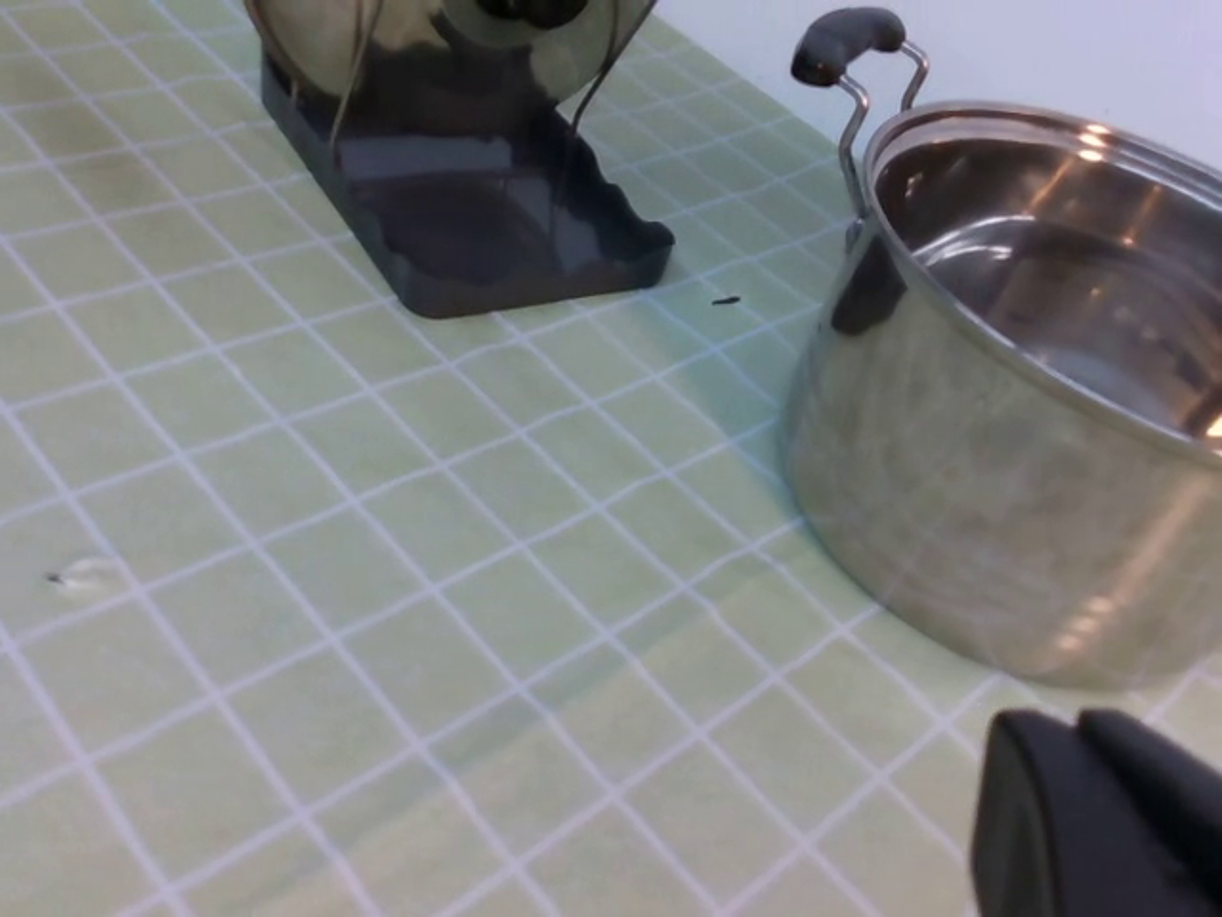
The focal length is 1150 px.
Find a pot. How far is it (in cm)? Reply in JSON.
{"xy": [1032, 423], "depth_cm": 38.2}
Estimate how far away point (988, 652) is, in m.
0.447
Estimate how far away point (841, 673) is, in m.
0.433
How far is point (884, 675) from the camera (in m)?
0.438
